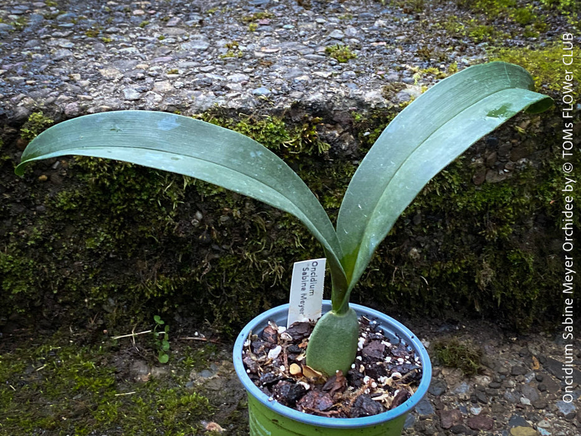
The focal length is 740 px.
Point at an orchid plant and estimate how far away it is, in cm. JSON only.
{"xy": [288, 193], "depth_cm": 43.8}
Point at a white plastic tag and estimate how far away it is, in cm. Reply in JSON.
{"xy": [306, 291], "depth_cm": 52.2}
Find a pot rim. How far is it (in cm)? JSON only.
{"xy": [335, 421], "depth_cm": 45.4}
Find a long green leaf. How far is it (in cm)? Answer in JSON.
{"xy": [190, 161], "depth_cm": 41.2}
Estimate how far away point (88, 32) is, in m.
0.700
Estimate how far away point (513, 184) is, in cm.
63.0
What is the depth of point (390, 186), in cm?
45.2
